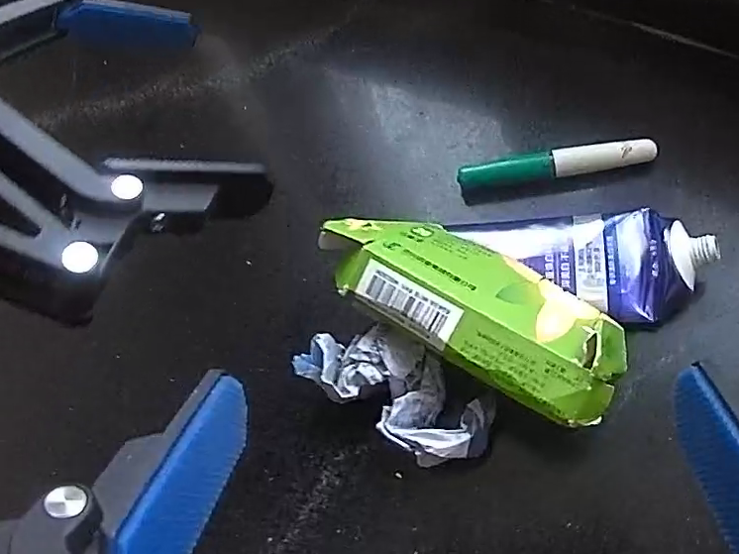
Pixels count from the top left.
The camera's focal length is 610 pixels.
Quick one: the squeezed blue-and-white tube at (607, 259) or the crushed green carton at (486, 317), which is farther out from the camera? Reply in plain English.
Comparing how far the crushed green carton at (486, 317) and the squeezed blue-and-white tube at (607, 259) are from the camera, the farther is the squeezed blue-and-white tube.
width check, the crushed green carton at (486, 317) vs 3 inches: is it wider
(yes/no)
no
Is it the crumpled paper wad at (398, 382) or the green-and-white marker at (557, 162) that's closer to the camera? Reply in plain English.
For the crumpled paper wad at (398, 382) versus the green-and-white marker at (557, 162), closer to the camera is the crumpled paper wad.
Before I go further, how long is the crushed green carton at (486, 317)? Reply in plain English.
The length of the crushed green carton at (486, 317) is about 5.0 inches.
